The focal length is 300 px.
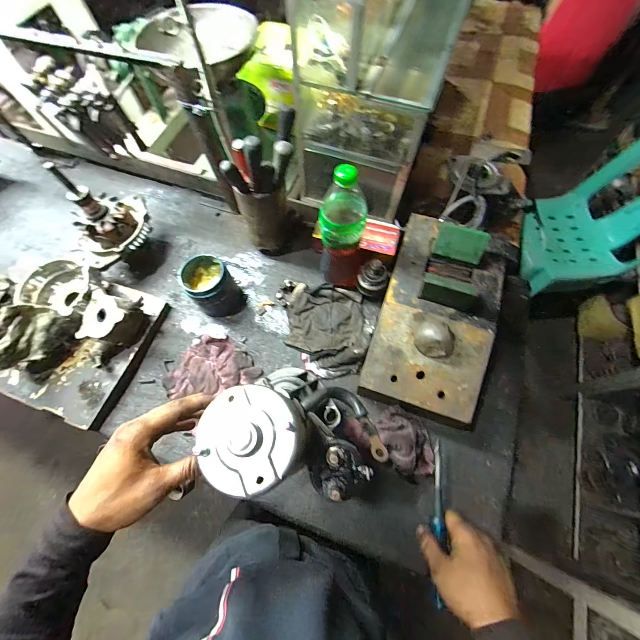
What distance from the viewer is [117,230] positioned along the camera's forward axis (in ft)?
1.974

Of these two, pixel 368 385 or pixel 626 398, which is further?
pixel 626 398

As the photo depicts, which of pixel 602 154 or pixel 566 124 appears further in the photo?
pixel 566 124

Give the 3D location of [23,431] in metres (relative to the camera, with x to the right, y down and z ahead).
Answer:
(-1.549, 0.581, 1.562)

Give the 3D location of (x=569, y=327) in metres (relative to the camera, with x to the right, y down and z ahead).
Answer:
(1.220, 0.038, 1.462)

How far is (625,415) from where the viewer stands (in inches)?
43.27

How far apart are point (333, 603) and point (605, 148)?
2224mm

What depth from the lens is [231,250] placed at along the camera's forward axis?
71.0cm

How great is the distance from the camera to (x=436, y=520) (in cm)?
39.4

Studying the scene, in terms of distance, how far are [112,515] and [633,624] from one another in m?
1.030

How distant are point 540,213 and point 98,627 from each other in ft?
7.979

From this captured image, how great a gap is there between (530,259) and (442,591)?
1.219m

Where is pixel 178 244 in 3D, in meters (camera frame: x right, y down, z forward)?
(-0.345, -0.185, 0.729)

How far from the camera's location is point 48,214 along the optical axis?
0.790 m

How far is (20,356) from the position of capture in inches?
21.19

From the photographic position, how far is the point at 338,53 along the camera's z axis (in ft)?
1.600

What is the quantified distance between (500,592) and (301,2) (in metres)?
0.785

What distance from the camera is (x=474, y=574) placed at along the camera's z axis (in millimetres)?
332

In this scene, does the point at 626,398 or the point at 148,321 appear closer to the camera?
the point at 148,321

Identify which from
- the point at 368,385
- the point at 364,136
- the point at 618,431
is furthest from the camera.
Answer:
the point at 618,431

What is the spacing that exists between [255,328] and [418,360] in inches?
12.99

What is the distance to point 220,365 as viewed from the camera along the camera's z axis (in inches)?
23.00

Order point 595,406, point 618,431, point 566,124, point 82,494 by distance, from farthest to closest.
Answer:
1. point 566,124
2. point 595,406
3. point 618,431
4. point 82,494
